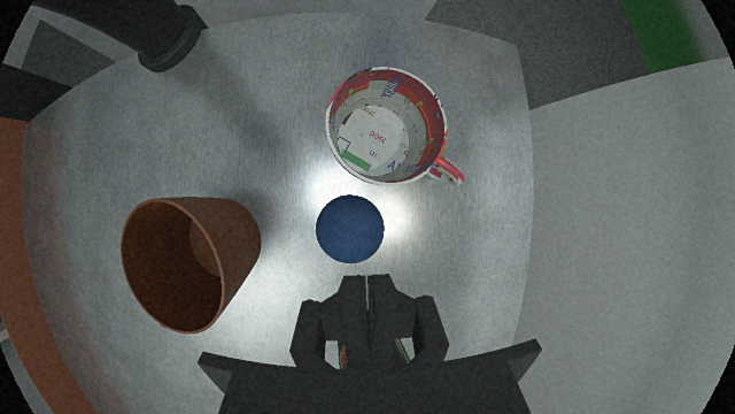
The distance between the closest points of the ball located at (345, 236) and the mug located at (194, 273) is 5 centimeters.
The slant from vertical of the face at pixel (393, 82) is 3 deg.
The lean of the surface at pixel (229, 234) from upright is 2 deg.
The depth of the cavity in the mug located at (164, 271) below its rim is 9 centimeters.
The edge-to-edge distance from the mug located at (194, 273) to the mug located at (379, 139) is 9 centimeters.
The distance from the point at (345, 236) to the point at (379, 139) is 10 centimeters.
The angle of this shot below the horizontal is 81 deg.
